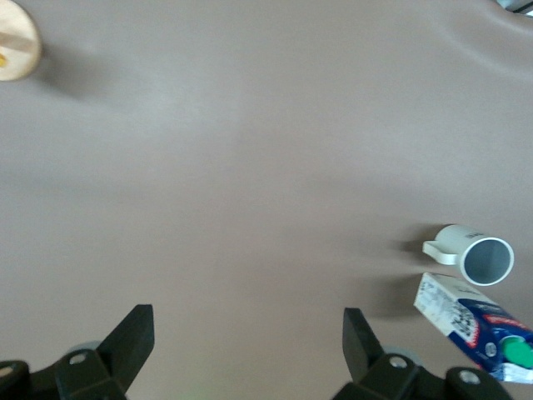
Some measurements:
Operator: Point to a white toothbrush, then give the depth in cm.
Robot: No white toothbrush in view, so I can't say.
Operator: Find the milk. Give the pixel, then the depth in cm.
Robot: (479, 320), 45.5 centimeters
